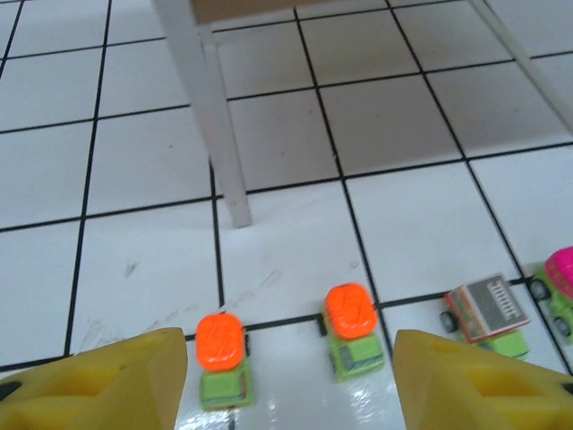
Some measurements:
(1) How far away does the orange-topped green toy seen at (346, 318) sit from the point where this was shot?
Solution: 19.1 centimetres.
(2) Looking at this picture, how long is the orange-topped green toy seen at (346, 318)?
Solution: 5.1 centimetres.
